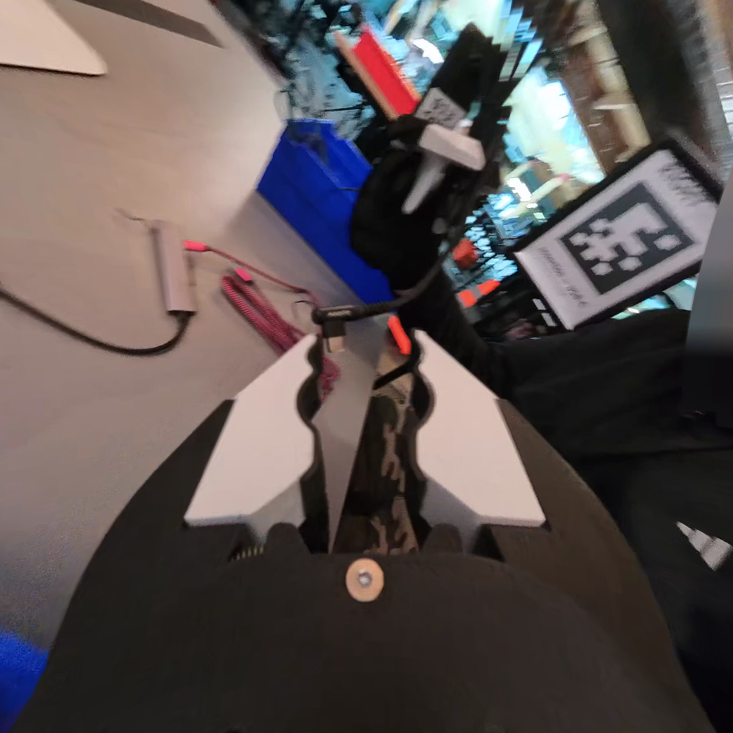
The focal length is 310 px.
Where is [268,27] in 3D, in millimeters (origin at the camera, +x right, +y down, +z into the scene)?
(-1040, -3587, 3252)

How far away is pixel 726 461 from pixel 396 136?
1.385 ft

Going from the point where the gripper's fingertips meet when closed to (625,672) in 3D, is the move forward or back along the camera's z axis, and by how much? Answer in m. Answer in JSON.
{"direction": "back", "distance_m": 0.111}

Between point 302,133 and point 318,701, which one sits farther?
point 302,133

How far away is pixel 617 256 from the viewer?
59.2cm

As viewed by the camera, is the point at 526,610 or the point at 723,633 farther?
the point at 723,633

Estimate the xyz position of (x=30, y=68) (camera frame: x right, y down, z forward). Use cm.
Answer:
(-31.0, -27.5, 28.4)

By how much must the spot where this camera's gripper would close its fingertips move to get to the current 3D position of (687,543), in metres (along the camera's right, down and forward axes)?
(0.267, 0.163, 0.104)

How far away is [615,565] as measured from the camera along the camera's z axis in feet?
0.179

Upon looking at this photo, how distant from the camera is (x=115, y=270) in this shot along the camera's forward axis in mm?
254

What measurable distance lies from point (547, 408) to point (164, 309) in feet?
1.524

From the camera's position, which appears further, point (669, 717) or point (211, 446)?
point (211, 446)

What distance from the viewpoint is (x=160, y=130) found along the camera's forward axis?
14.60 inches

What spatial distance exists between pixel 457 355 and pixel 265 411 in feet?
1.428

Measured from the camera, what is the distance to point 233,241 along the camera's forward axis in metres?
0.373

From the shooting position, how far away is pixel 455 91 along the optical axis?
0.280 m

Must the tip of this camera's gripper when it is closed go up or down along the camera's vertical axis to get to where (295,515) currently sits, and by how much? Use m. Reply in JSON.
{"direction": "down", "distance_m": 0.050}

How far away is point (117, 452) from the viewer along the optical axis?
7.86 inches

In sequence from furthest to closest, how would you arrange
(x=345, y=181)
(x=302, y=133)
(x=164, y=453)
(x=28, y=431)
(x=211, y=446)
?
(x=345, y=181)
(x=302, y=133)
(x=164, y=453)
(x=28, y=431)
(x=211, y=446)

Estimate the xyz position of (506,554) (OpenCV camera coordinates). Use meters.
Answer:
(0.026, 0.034, 0.056)

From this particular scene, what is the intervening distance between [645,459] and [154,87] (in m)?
0.733

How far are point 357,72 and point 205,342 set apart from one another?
6.242 ft

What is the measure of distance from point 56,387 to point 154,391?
0.053 m

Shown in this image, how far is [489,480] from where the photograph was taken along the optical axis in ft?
0.227

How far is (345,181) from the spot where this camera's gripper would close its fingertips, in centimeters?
56.7

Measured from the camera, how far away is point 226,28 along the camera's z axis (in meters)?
0.674

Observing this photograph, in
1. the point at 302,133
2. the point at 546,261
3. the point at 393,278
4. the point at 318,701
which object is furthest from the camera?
the point at 546,261
